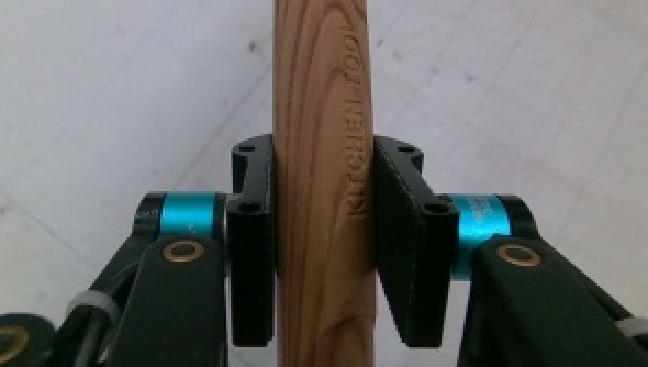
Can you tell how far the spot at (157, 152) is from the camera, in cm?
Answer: Around 17.5 cm.
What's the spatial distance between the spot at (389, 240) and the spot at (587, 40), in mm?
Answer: roughly 167 mm
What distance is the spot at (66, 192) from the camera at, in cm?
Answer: The spot at (66, 192) sits about 16.7 cm away.
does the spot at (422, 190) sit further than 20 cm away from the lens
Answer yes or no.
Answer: no
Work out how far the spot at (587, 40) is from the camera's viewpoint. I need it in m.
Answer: Close to 0.206 m.
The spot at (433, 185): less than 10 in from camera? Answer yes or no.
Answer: yes
